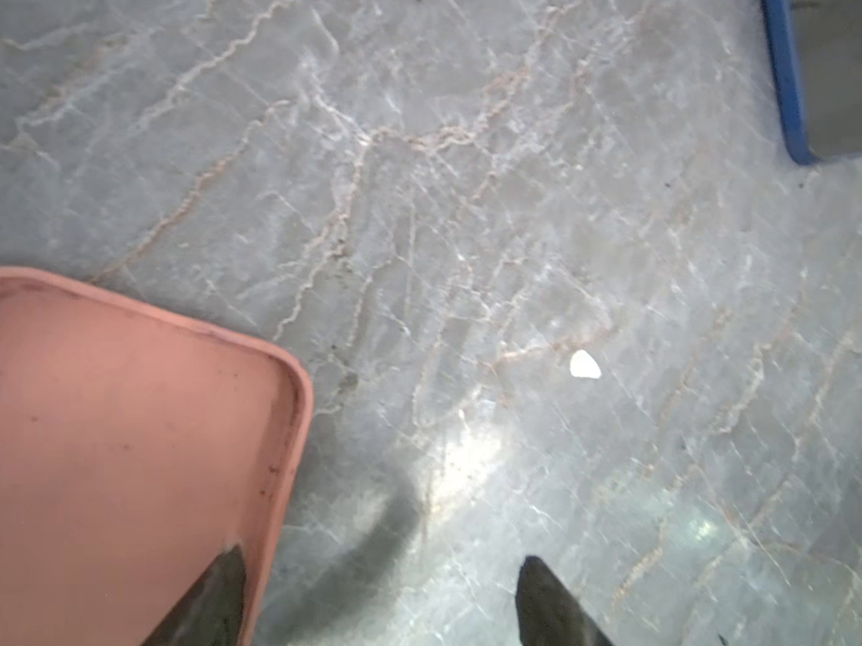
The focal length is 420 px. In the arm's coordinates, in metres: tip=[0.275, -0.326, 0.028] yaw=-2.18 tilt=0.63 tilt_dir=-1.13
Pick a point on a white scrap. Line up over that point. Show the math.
White scrap: pixel (584, 369)
Where the gripper would land: (351, 540)
Error right in the image ~ 0.081 m
Error up in the image ~ 0.042 m
Image right, in the arm's axes = (cos(yaw), sin(yaw)) = (cos(-2.18), sin(-2.18)) = (-0.572, -0.820)
Image up, in the arm's axes = (-sin(yaw), cos(yaw)) = (0.820, -0.572)
Move = error right * image right + error up * image up = 0.081 * (-0.572, -0.820) + 0.042 * (0.820, -0.572) = (-0.012, -0.090) m
New position = tip + move = (0.275, -0.326) + (-0.012, -0.090) = (0.263, -0.416) m
Length of the move = sqrt((-0.012)**2 + (-0.090)**2) = 0.091 m
Lined up already (within 0.02 m)? 0.091 >= 0.02, so no
